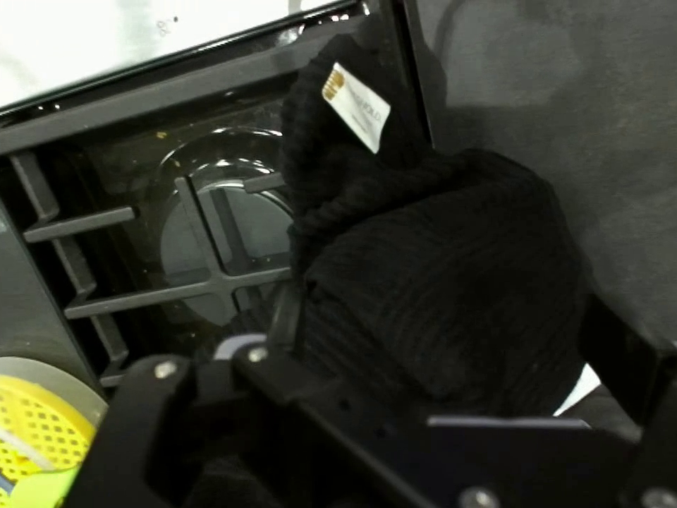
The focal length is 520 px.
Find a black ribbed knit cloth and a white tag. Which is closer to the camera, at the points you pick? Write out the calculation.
Black ribbed knit cloth: pixel (438, 262), depth: about 23.0 cm
White tag: pixel (362, 108), depth: about 25.9 cm
Comparison: 23.0 < 25.9
Closer to the camera: black ribbed knit cloth
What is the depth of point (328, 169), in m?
0.266
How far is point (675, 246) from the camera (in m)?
0.386
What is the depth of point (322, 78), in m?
0.250
